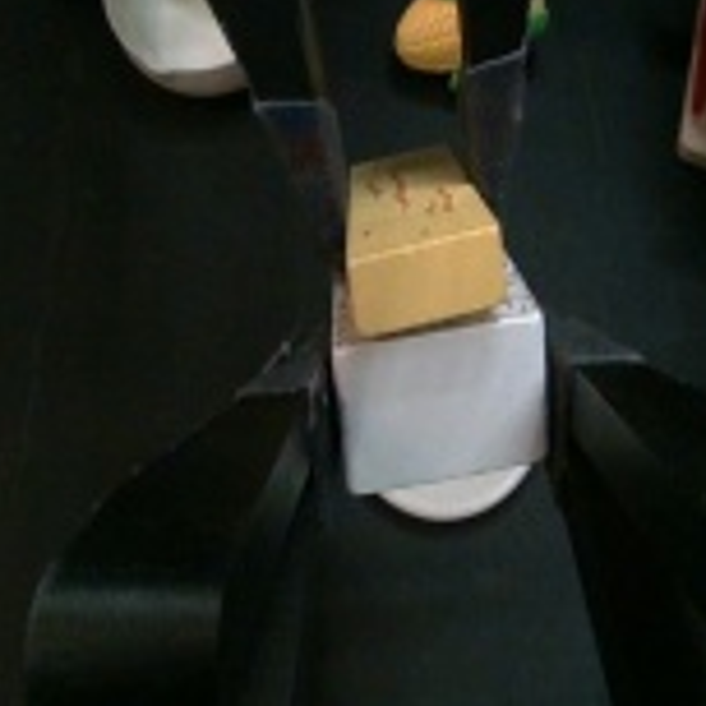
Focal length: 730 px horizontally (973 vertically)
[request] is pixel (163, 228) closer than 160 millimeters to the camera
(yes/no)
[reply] No
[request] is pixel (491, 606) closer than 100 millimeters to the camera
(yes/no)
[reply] No
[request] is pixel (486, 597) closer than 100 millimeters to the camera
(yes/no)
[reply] No
